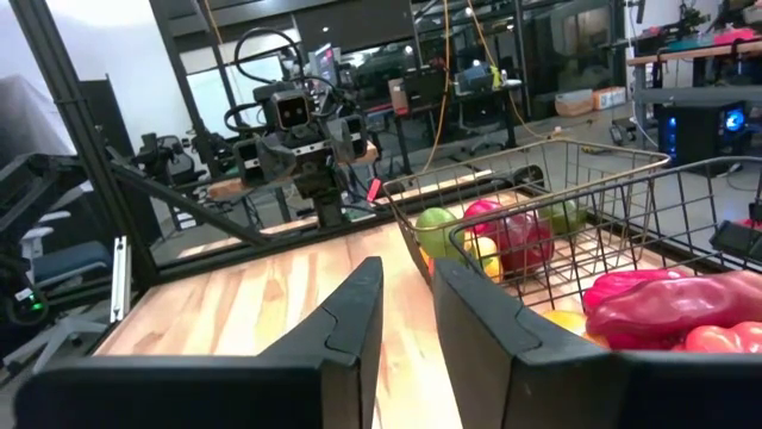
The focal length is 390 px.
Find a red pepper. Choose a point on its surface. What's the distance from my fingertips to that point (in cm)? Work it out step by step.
Where the fingertips would meet: at (417, 278), depth ≈ 10.9 cm
Red pepper: at (649, 316), depth ≈ 26.3 cm
Forward = object depth - fingertip depth = 26.3 - 10.9 = 15.4 cm
Right of the fingertips ≈ 17.3 cm
Down from the fingertips ≈ 5.2 cm
Total distance = sqrt(forward^2 + right^2 + down^2) = sqrt(15.4^2 + 17.3^2 + 5.2^2) = 23.7 cm
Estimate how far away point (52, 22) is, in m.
0.618
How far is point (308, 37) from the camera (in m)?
4.312
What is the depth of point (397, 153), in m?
4.465
